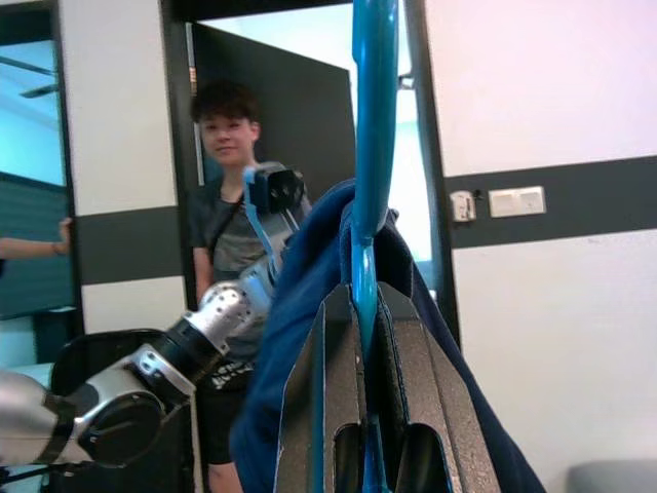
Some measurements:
Estimate depth: the blue stem at (372, 154).
[A] 16.4 centimetres [B] 8.0 centimetres [C] 69.4 centimetres [D] 33.7 centimetres
Answer: [B] 8.0 centimetres
What is the distance between the spot at (200, 232) and the blue stem at (372, 154), measured point to point?
[A] 119.7 centimetres [B] 255.8 centimetres
Answer: [A] 119.7 centimetres
please estimate depth for the person at (228, 236)
[A] 118.4 centimetres [B] 244.4 centimetres
Answer: [A] 118.4 centimetres
camera to the spot at (267, 271) distance pls
[A] 21.4 centimetres [B] 5.0 centimetres [C] 44.3 centimetres [D] 10.4 centimetres
Answer: [C] 44.3 centimetres
